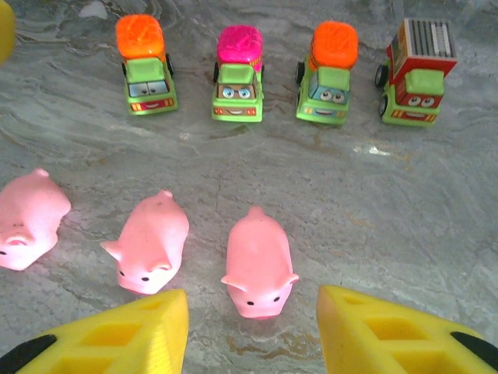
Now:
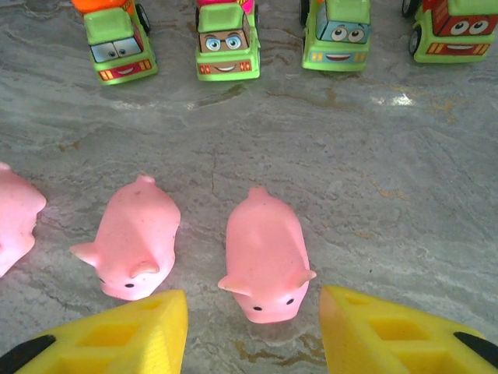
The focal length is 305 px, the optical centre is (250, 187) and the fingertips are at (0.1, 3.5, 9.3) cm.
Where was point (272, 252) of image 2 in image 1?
[265, 258]
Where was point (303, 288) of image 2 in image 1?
[287, 291]
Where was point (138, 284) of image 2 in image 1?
[152, 279]
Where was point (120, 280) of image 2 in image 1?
[139, 274]
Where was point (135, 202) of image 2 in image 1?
[156, 210]
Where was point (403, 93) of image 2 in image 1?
[373, 145]
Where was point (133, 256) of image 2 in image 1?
[151, 254]
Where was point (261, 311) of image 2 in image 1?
[252, 305]
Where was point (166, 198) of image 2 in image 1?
[180, 210]
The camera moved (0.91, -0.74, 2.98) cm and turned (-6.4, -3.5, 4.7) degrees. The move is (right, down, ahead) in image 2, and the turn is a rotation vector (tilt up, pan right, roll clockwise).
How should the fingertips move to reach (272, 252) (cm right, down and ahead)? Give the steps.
Same point in image 1: (265, 258)
Lens distortion: small
With the camera's turn undone = (265, 258) rotated by (6.4, 3.5, -4.7) degrees = (288, 221)
Disparity in y = 221 - 252 = -31 px
Pixels from centre = 221 - 187 = 34 px
Depth = (focal length × move down - pixels from centre × move ahead) / disparity = (305 × (-0.74) - 34 × 2.98) / (-31) = (-225.7 - 101.32) / (-31) = -327.02 / (-31) = 10.5 cm
Right of the camera = (x - centre x) × depth / focal length = (272 - 250) × 10.5 / 305 = 0.8 cm
Down from the camera = (y - centre y) × depth / focal length = (252 - 187) × 10.5 / 305 = 2.2 cm
Offset = (right, down, depth) - fingertips = (0.8, 2.2, 10.5) - (0.1, 3.5, 9.3) = (0.7, -1.3, 1.2) cm
Would the fingertips close on that exact spot? no
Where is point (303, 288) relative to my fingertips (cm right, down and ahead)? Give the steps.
Same point in image 1: (287, 291)
Lens distortion: small
With the camera's turn undone = (287, 291) rotated by (6.4, 3.5, -4.7) degrees = (312, 251)
Disparity in y = 251 - 288 = -37 px
Pixels from centre = 251 - 187 = 64 px
Depth = (focal length × move down - pixels from centre × move ahead) / disparity = (305 × (-0.74) - 64 × 2.98) / (-37) = (-225.7 - 190.72) / (-37) = -416.42 / (-37) = 11.3 cm
Right of the camera = (x - centre x) × depth / focal length = (303 - 250) × 11.3 / 305 = 2.0 cm
Down from the camera = (y - centre y) × depth / focal length = (288 - 187) × 11.3 / 305 = 3.7 cm
Offset = (right, down, depth) - fingertips = (2.0, 3.7, 11.3) - (0.1, 3.5, 9.3) = (1.9, 0.2, 2.0) cm
Would the fingertips close on that exact spot? no
